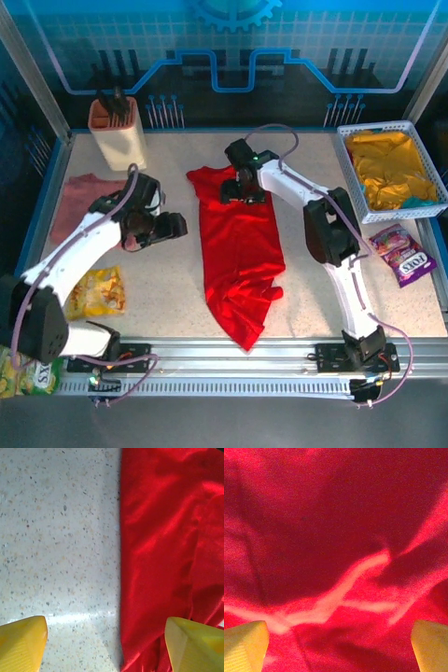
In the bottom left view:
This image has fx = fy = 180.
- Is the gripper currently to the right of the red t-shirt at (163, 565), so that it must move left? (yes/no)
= no
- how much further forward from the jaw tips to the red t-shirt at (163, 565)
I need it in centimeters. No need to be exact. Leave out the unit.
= 15
